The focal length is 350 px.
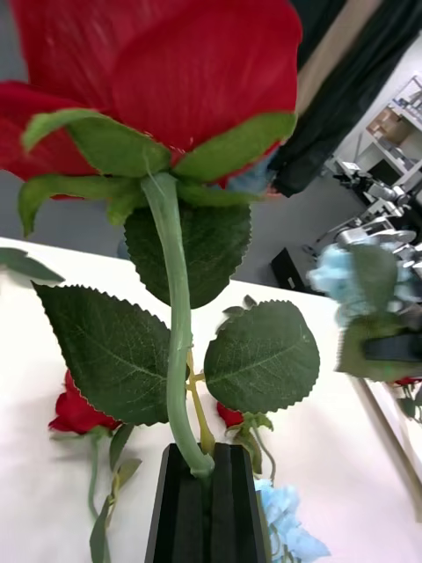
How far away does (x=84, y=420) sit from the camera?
0.334 metres

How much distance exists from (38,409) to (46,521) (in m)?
0.104

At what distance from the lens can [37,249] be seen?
494 millimetres

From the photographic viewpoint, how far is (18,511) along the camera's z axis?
11.90 inches

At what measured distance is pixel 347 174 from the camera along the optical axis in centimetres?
205.3

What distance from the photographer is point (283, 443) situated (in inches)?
20.89

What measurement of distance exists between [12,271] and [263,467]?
432mm

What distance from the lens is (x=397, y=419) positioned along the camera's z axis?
2.468 feet

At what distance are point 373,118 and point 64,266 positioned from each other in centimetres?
707.4

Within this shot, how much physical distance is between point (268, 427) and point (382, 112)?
7051 millimetres

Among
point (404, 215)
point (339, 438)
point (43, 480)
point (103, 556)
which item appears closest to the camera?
point (103, 556)

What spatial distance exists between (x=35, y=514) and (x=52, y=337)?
0.612 ft

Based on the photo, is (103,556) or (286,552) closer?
(103,556)

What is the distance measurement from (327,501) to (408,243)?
6.470ft

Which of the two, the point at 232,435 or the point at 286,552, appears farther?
the point at 232,435

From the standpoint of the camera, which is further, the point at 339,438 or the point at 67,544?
the point at 339,438

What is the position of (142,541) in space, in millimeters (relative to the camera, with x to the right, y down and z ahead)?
(-66, 260, 341)

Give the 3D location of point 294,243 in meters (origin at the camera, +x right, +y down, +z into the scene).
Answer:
(0.793, -0.356, 3.188)

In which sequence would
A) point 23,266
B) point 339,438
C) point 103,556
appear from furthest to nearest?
point 339,438 > point 23,266 > point 103,556

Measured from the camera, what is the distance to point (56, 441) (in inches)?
13.93

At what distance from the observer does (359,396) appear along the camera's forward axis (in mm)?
740

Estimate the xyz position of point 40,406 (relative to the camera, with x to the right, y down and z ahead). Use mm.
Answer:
(-181, 134, 365)

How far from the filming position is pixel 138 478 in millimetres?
377
